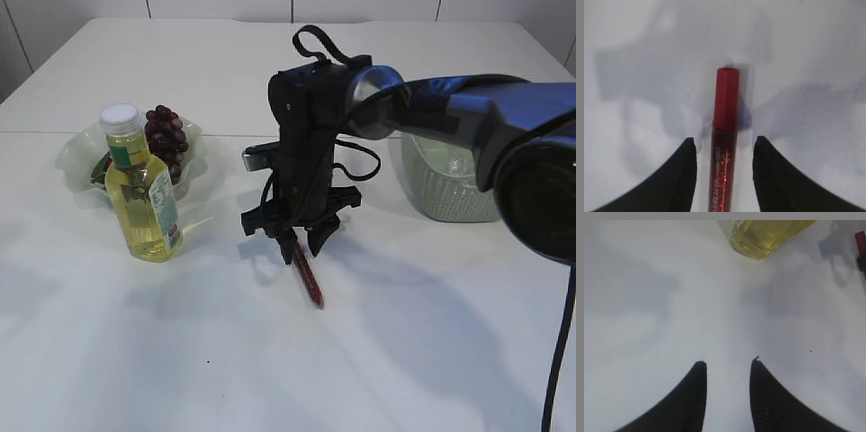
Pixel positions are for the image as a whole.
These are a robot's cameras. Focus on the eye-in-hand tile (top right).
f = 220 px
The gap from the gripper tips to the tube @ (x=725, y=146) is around 0.7cm.
